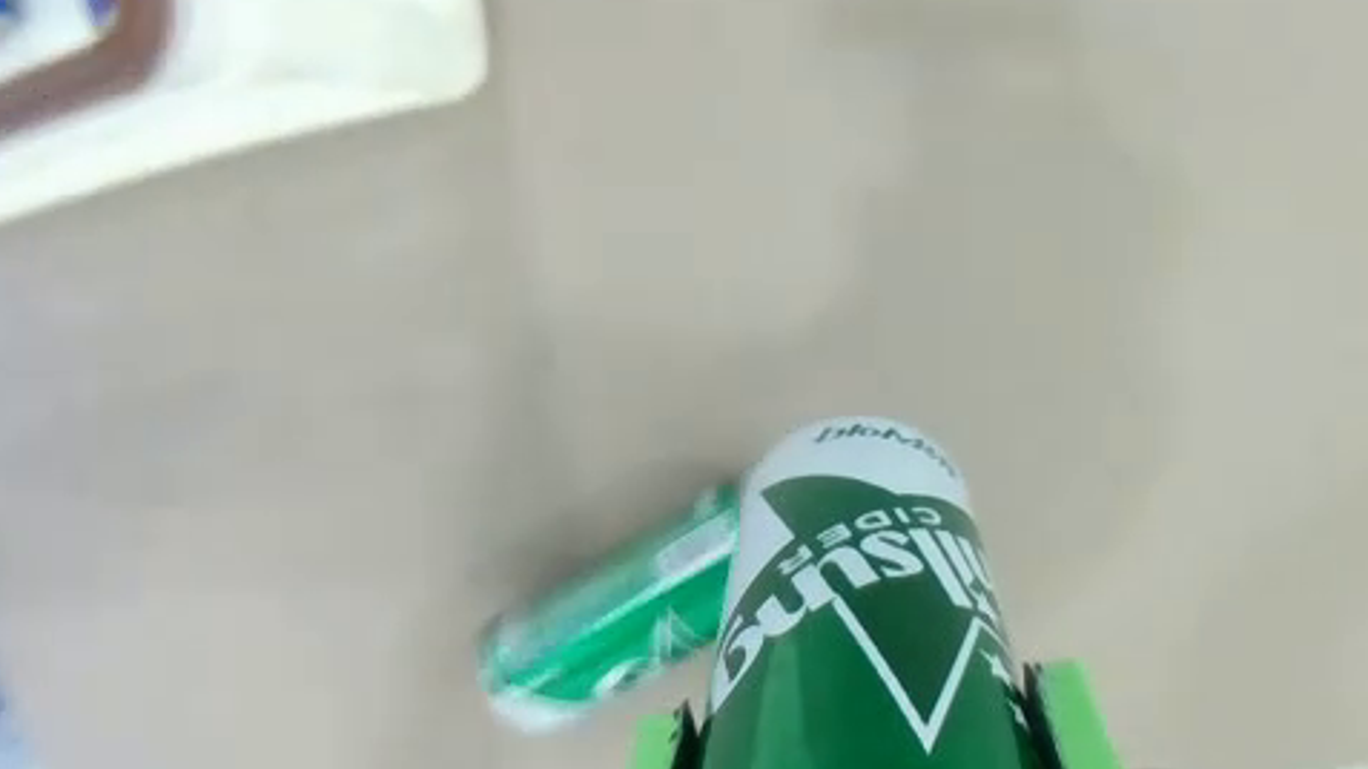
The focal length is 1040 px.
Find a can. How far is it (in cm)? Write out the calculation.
Position in the image: (643, 609)
Endpoints: (594, 566), (657, 669)
Span in the image = sqrt((657 - 594)^2 + (669 - 566)^2) = 121 px
Physical span ≈ 4.6 cm
Distance from the camera = focal length * physical span / span in the image = 1040 * 4.6 / 121 = 39.5 cm
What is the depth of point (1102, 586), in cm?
42.3
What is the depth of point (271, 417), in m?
0.382
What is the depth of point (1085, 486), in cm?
41.2
